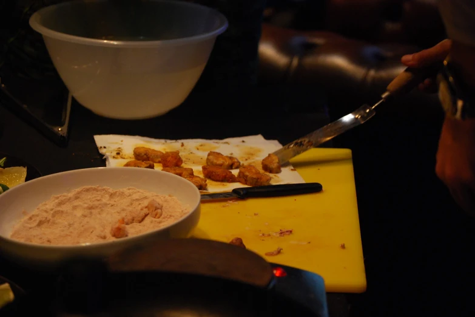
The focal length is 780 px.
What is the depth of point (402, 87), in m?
1.049
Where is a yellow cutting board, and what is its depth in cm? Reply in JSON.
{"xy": [304, 221], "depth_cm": 90.4}
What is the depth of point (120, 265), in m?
0.671
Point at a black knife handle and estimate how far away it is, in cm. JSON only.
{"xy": [277, 190], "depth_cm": 95.7}
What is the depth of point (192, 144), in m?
1.114
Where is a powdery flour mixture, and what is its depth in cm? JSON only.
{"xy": [97, 216], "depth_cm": 80.3}
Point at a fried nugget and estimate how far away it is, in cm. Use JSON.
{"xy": [218, 174], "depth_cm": 99.5}
